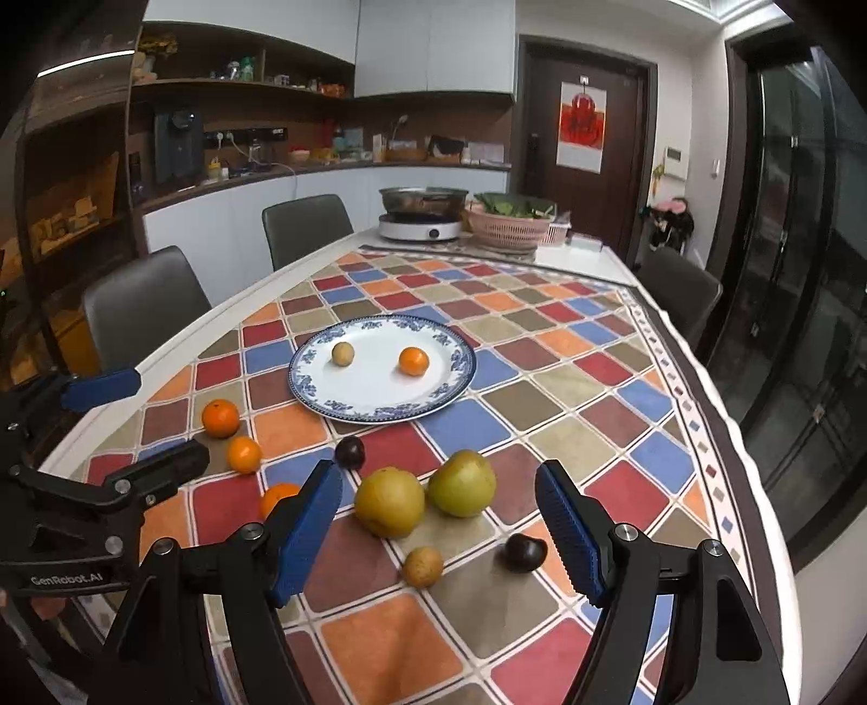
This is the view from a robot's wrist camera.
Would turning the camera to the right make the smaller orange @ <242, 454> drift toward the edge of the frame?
Yes
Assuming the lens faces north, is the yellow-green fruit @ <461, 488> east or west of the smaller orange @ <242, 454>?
East
